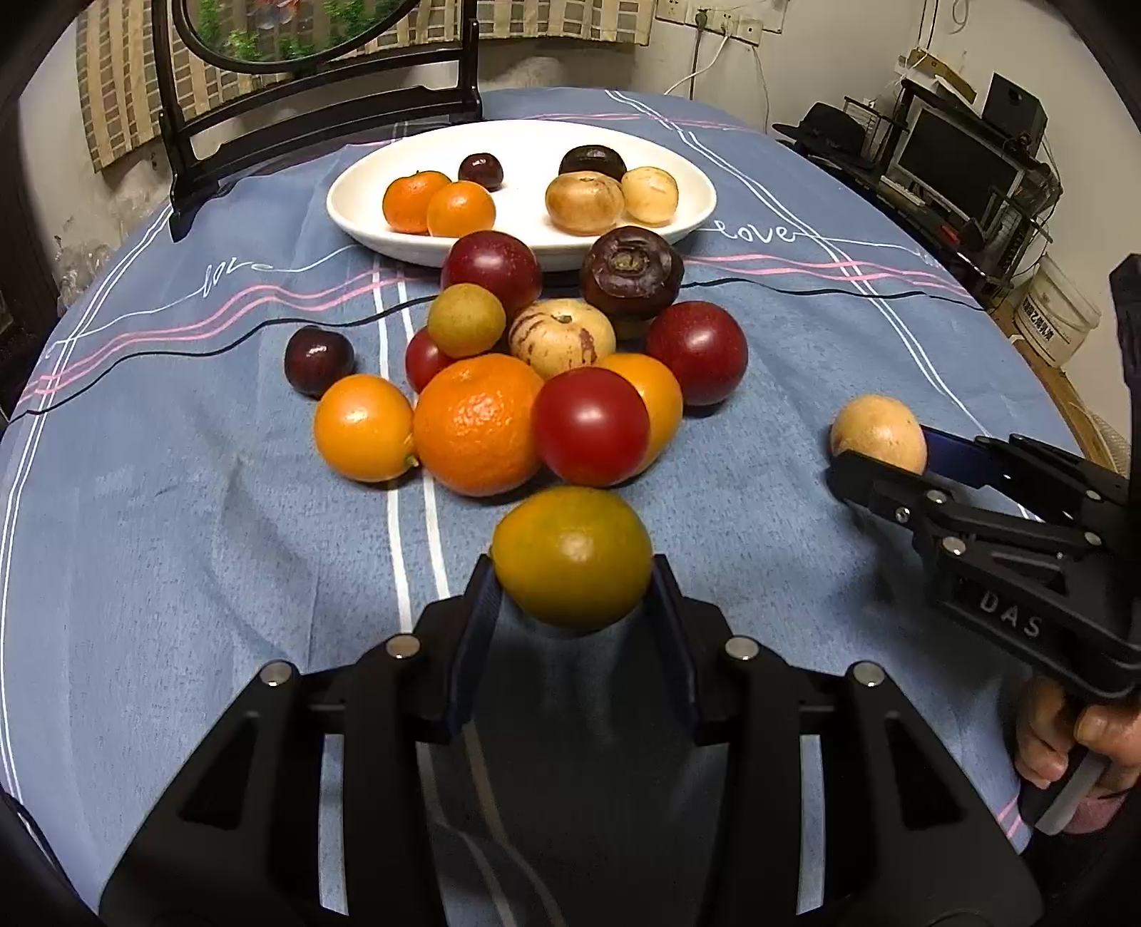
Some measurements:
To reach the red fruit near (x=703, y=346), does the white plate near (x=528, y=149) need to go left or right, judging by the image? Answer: right
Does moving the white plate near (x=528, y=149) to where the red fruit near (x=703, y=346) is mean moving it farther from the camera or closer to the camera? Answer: closer
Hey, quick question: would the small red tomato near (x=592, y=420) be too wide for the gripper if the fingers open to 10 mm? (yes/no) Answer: yes
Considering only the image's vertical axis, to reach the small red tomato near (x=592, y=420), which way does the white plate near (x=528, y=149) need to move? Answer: down
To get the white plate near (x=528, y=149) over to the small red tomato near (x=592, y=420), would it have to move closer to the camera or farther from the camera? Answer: closer
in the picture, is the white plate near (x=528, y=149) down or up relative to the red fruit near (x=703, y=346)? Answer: up
